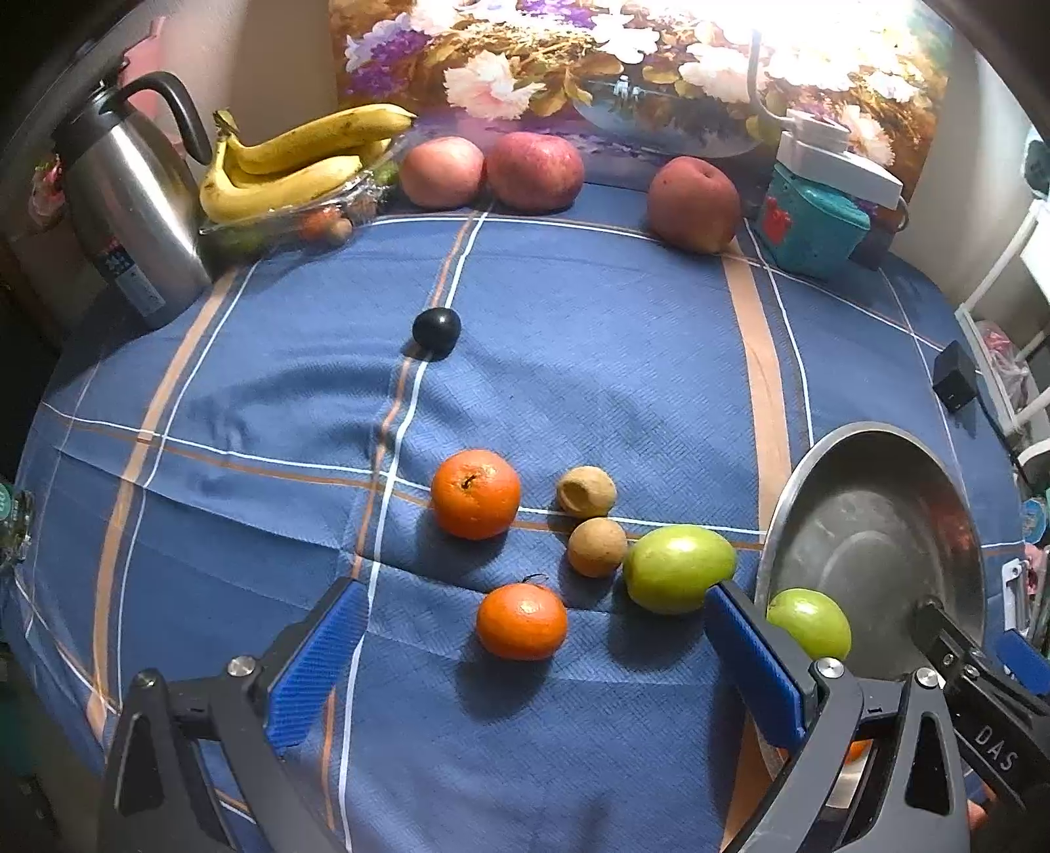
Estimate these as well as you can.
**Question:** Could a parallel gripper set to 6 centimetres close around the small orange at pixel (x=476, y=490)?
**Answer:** Yes.

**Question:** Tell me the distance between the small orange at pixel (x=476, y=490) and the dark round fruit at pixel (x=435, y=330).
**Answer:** Around 10.5 centimetres.

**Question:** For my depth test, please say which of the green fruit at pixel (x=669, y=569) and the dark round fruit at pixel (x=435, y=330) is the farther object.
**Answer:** The dark round fruit is further away.

